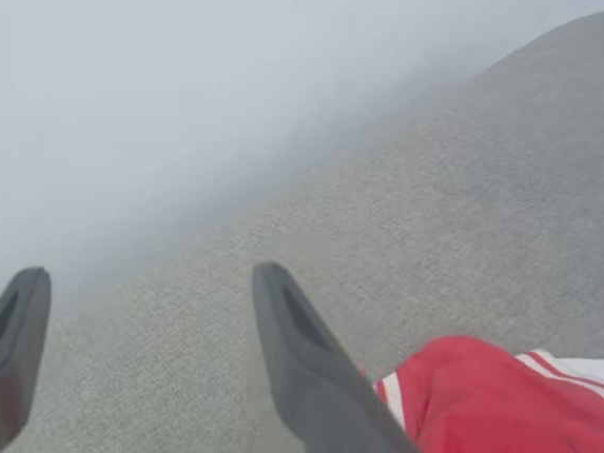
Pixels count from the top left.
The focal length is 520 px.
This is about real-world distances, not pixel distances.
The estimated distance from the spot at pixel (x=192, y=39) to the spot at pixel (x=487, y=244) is 0.281 m.
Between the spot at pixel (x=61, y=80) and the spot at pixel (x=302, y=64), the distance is 0.252 m.
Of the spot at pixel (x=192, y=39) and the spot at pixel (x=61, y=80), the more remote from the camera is the spot at pixel (x=192, y=39).
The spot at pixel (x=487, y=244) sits 0.352 m from the camera.
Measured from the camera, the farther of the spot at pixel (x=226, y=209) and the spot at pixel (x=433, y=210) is the spot at pixel (x=226, y=209).
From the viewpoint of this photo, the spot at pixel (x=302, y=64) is 0.541 m away.
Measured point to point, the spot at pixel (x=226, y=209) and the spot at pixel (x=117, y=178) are 0.142 m apart.
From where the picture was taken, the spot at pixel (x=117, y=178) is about 0.448 m away.
